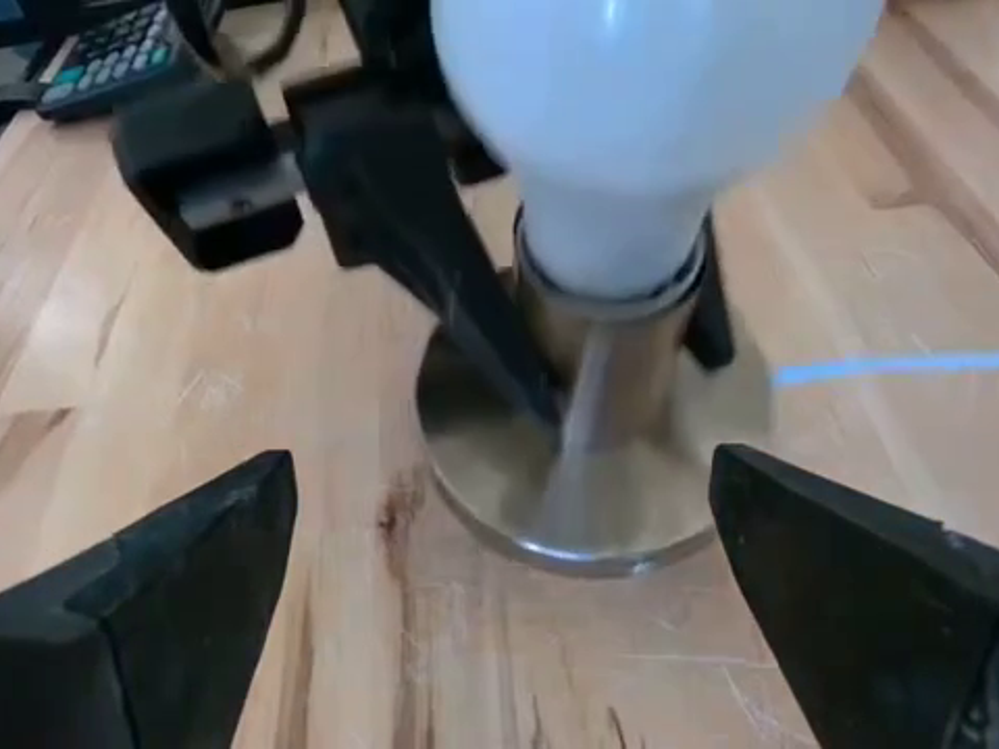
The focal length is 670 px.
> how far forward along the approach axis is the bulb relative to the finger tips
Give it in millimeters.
Roughly 18 mm
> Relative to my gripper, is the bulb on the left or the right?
Right
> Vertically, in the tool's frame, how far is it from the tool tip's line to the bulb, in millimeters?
Up: 59 mm
